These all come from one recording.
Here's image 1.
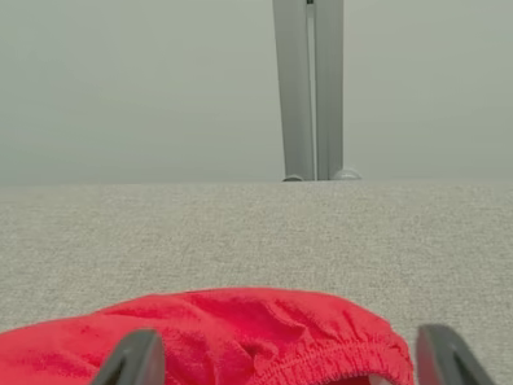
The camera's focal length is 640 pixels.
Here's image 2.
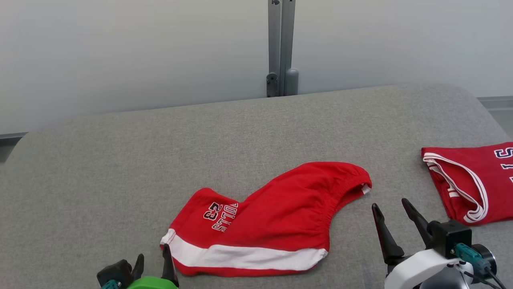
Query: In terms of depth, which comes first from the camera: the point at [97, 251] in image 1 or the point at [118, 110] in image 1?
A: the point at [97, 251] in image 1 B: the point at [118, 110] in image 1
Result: A
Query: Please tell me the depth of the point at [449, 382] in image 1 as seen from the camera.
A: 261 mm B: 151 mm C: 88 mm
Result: C
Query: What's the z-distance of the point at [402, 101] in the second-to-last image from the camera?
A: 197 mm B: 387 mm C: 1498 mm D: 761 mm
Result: D
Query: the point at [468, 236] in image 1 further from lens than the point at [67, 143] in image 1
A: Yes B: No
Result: B
